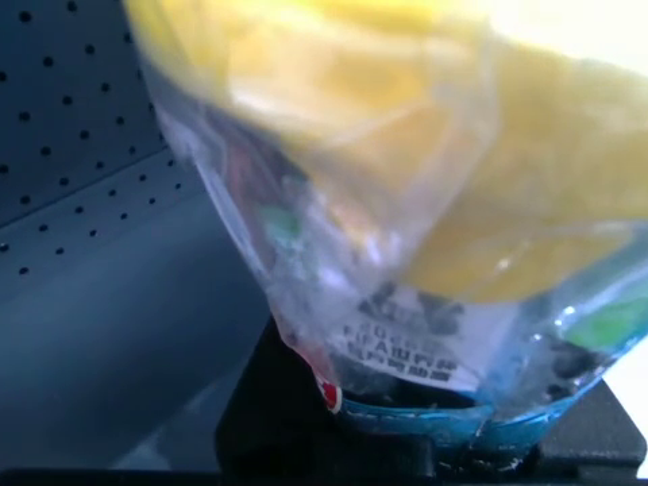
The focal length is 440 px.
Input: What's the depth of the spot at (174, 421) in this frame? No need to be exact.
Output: 27 cm.
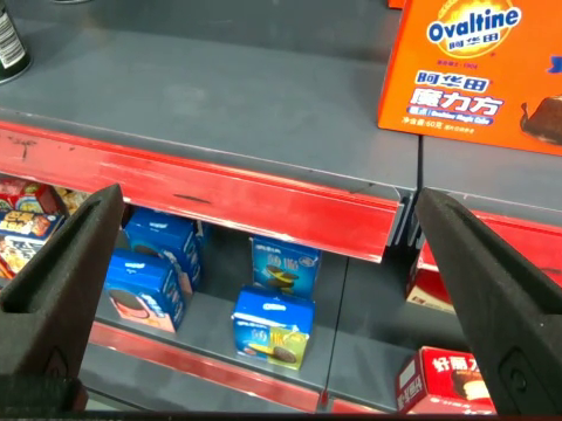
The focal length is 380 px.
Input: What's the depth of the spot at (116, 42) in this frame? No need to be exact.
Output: 33 cm.
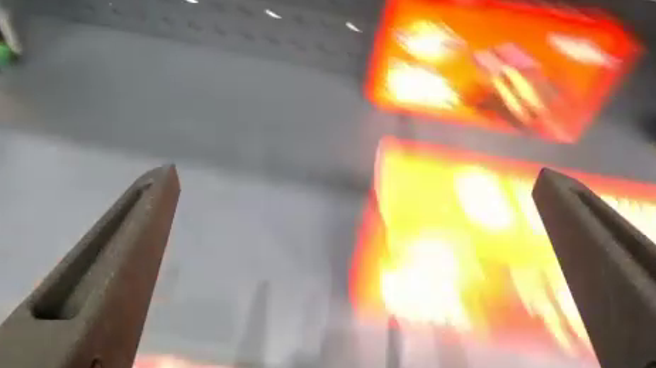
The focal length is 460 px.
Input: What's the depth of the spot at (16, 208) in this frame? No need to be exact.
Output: 31 cm.
